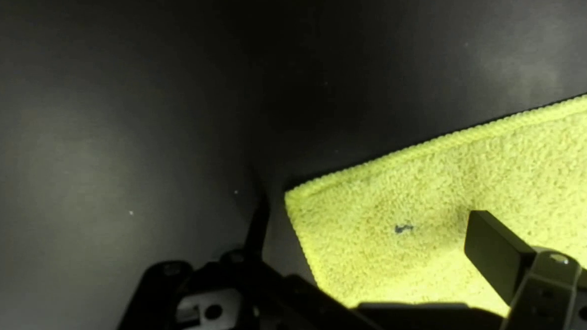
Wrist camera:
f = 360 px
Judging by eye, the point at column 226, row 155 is 15 cm from the camera.
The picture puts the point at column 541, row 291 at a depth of 9 cm.
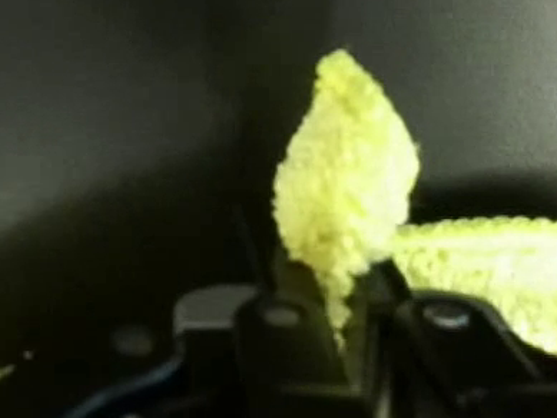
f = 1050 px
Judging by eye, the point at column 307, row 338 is 13 cm from the camera.
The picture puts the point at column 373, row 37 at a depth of 18 cm.
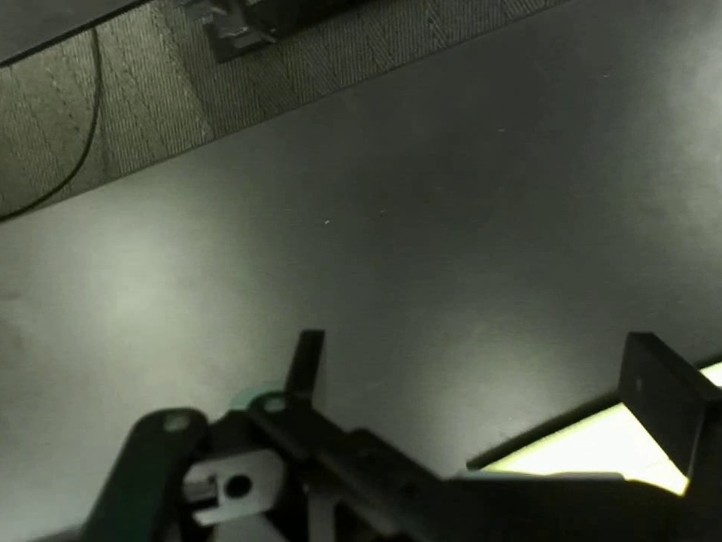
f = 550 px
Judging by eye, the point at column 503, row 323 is 46 cm from the camera.
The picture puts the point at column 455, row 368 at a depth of 48 cm.
